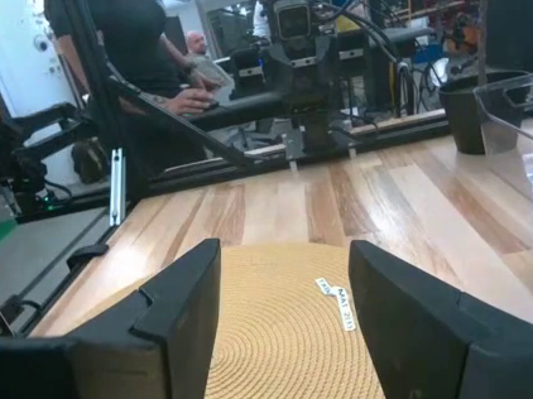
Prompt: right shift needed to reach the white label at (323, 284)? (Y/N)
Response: Y

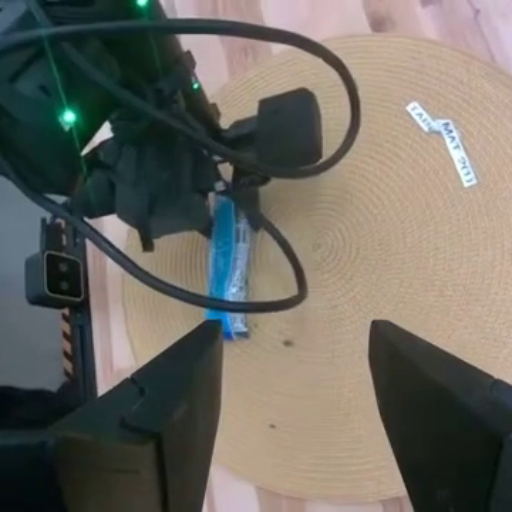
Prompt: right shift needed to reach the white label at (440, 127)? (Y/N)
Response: Y

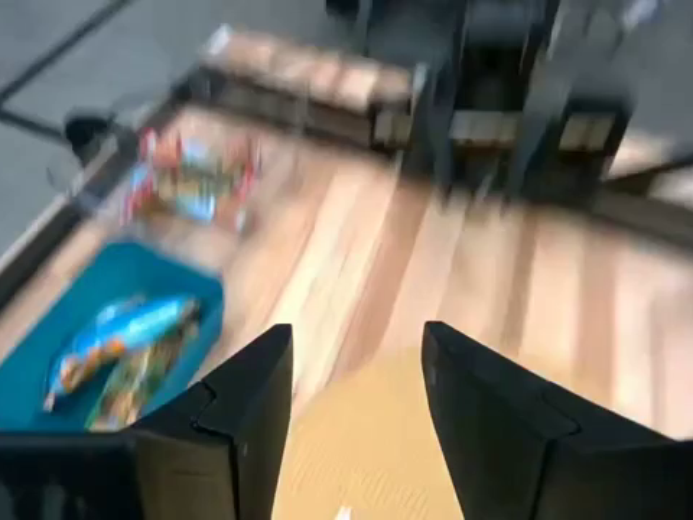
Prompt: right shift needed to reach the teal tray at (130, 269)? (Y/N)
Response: N

